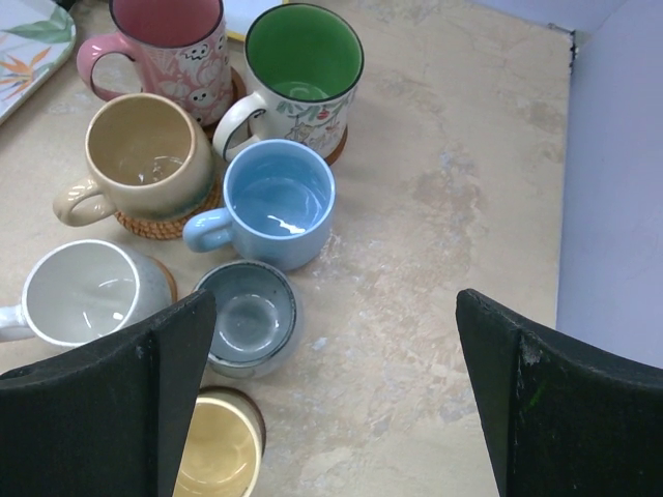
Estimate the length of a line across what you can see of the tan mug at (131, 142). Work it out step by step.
Physical size ~ 10.0 cm
Edge pixels: (128, 95), (136, 218)
Size in the image = sqrt((136 - 128)**2 + (218 - 95)**2) = 123 px
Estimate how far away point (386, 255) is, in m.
0.434
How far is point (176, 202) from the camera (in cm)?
33.8
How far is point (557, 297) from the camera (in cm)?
45.8
